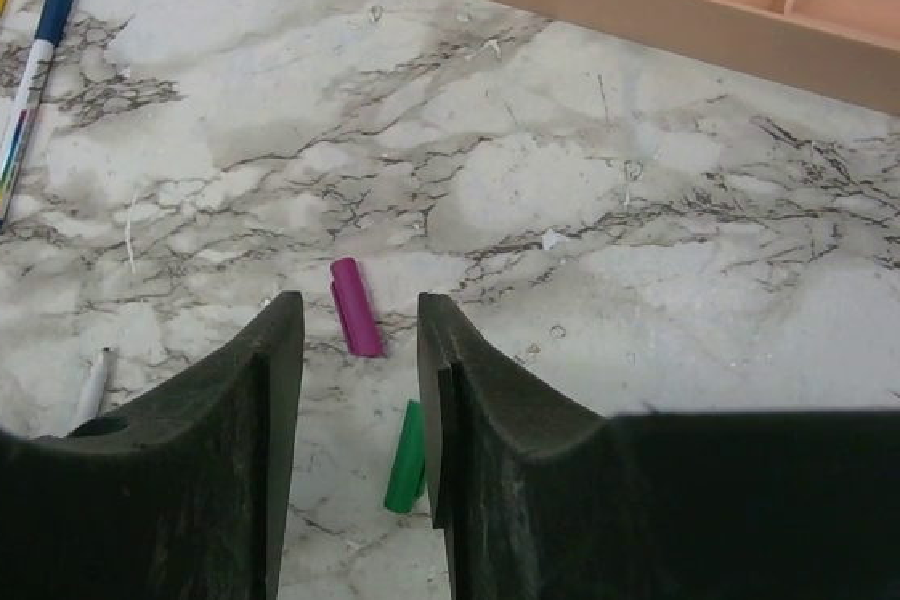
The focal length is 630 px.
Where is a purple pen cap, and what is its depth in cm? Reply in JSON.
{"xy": [348, 289], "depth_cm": 26.0}
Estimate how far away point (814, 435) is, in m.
0.034
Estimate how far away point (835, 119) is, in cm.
24.3
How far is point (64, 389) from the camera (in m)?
0.289
